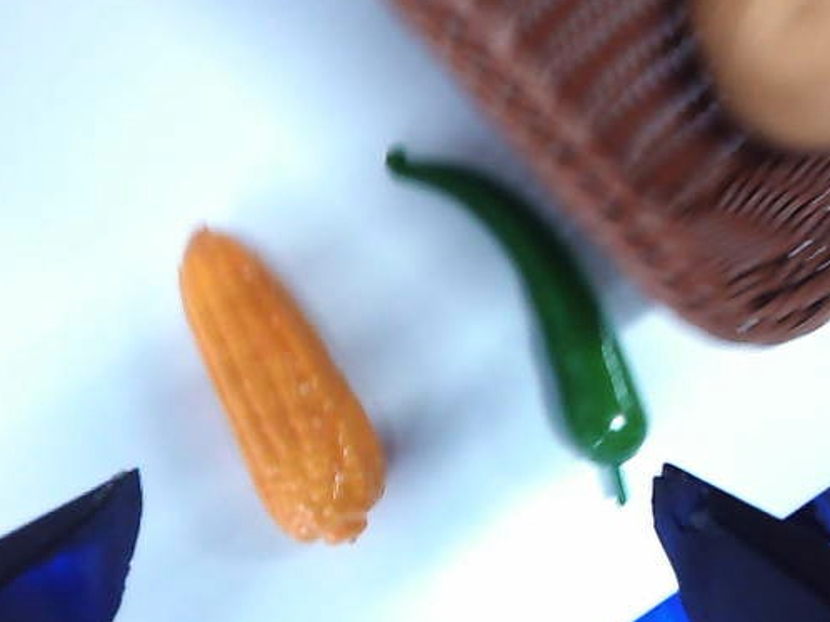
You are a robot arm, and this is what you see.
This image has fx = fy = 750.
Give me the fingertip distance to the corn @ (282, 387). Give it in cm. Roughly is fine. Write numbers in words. sixteen centimetres
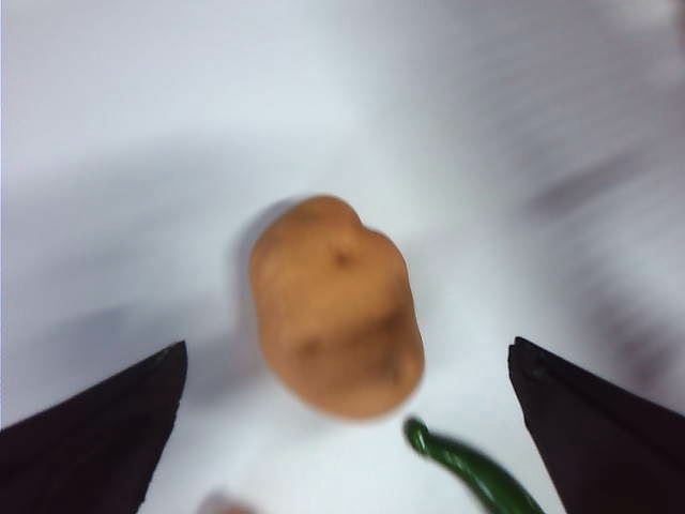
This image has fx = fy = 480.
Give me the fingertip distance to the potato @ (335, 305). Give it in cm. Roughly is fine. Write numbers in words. five centimetres
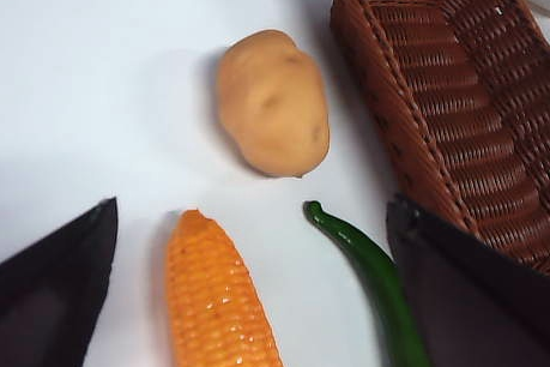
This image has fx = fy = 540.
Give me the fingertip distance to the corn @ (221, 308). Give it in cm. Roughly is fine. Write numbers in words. fourteen centimetres
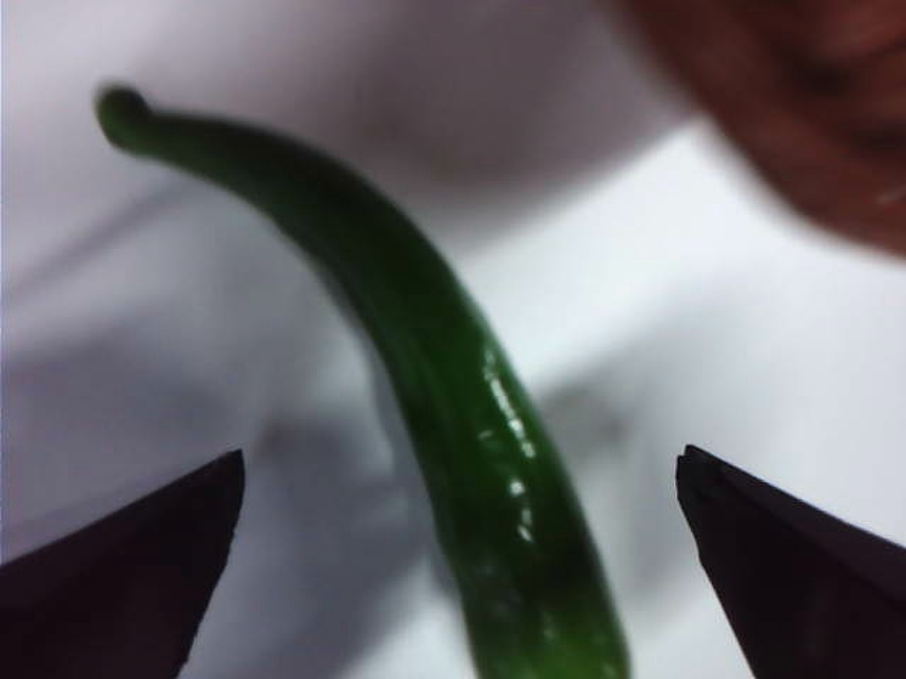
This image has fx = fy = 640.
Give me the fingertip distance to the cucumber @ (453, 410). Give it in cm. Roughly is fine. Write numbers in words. two centimetres
